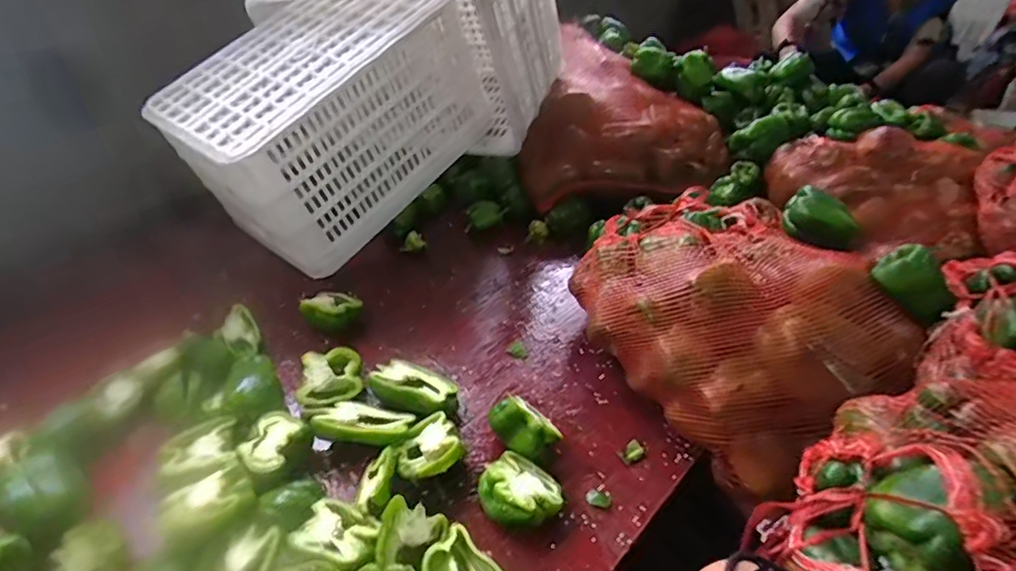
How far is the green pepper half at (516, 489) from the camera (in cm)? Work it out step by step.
Endpoints: (477, 491), (562, 491)
True size ≈ 10.1 cm
Apparent size = 562 − 477 = 85 px
Focal length ≈ 560 px
Depth = focal length × true size ÷ apparent size = 560 × 10.1 ÷ 85 = 66.5 cm
